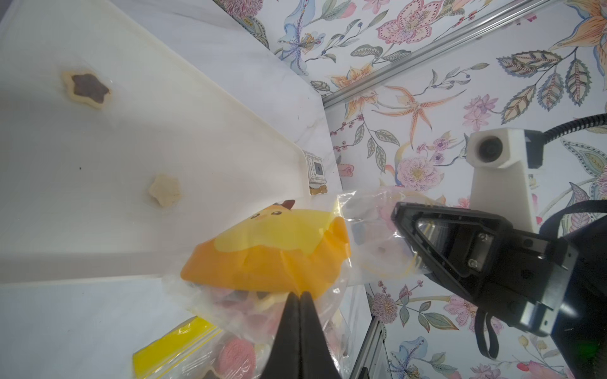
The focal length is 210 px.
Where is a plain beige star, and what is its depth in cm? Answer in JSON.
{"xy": [164, 190], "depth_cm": 21.3}
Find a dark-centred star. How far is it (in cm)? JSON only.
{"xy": [87, 87], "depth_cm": 17.9}
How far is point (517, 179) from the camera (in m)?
0.174
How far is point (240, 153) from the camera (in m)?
0.316
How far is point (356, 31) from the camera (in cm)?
53.1
